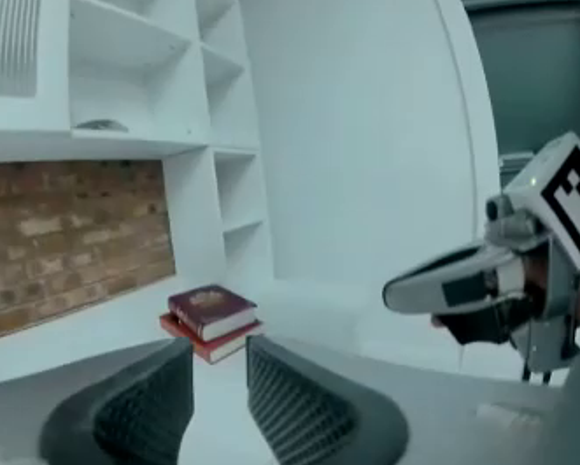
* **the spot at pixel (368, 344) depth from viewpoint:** 126.7cm.
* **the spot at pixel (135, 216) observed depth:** 80.4cm.
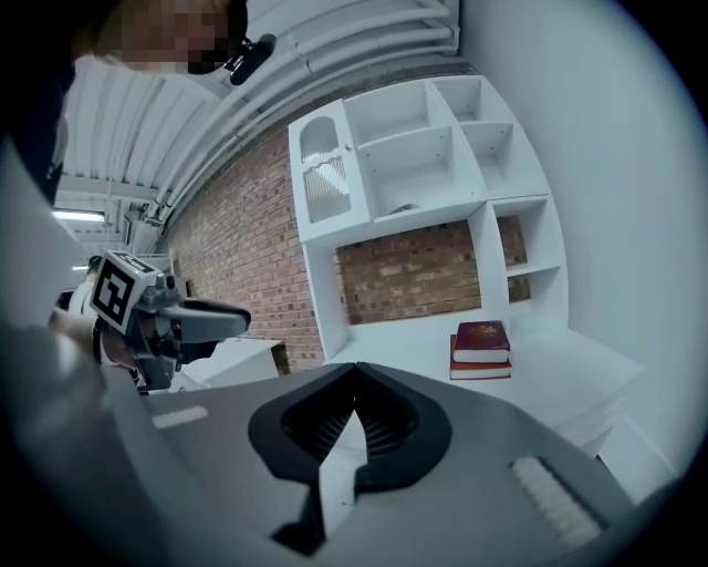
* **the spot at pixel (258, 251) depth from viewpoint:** 117.0cm.
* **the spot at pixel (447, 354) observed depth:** 53.9cm.
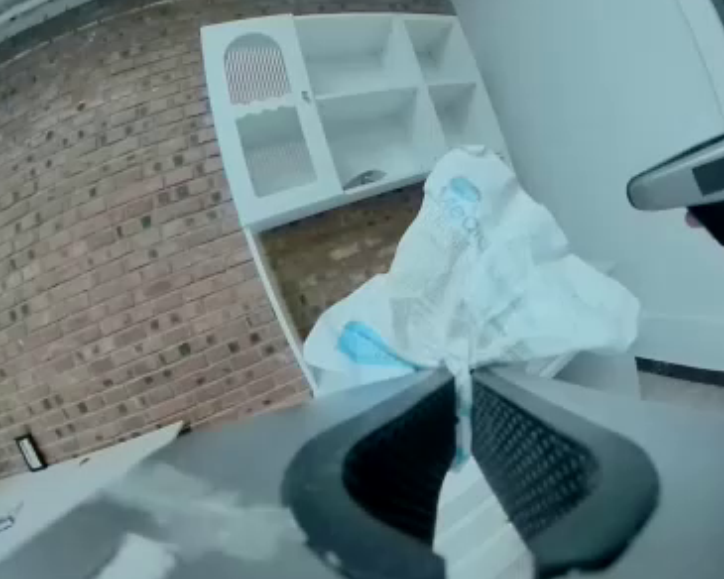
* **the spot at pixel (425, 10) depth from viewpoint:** 115.0cm.
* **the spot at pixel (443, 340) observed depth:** 10.8cm.
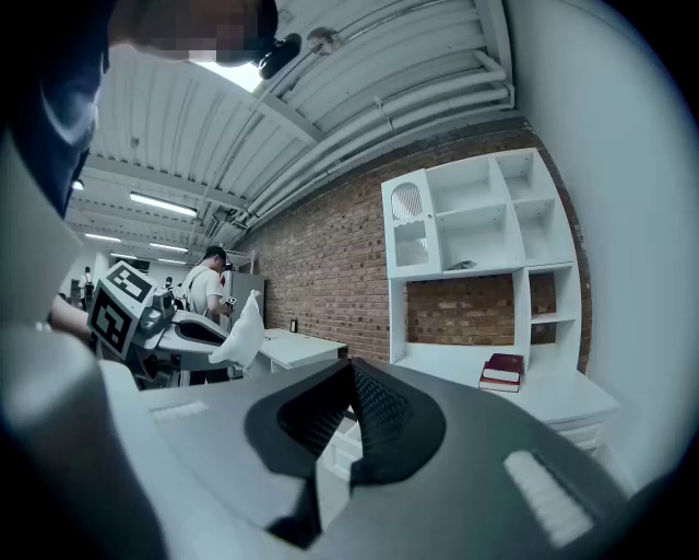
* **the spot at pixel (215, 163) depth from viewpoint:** 173.6cm.
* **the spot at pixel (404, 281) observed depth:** 118.8cm.
